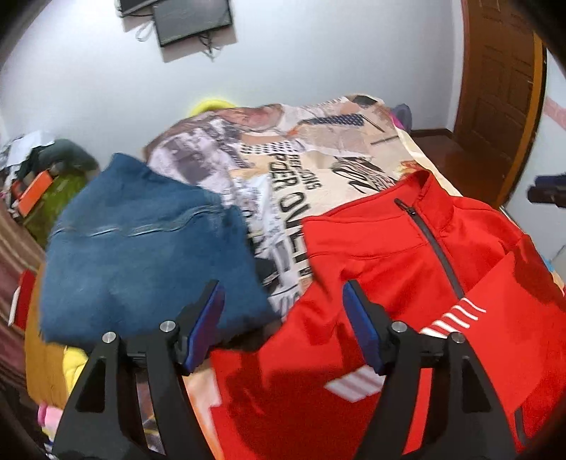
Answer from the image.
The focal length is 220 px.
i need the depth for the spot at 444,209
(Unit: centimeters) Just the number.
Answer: 21.6
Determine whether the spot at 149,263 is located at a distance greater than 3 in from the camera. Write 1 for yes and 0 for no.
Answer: 1
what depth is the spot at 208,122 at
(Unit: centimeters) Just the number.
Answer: 48.8
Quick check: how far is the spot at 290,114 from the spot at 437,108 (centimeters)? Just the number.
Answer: 181.7
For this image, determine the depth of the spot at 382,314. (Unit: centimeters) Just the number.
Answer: 7.9
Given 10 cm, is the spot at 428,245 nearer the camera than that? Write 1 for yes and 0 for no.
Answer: 0
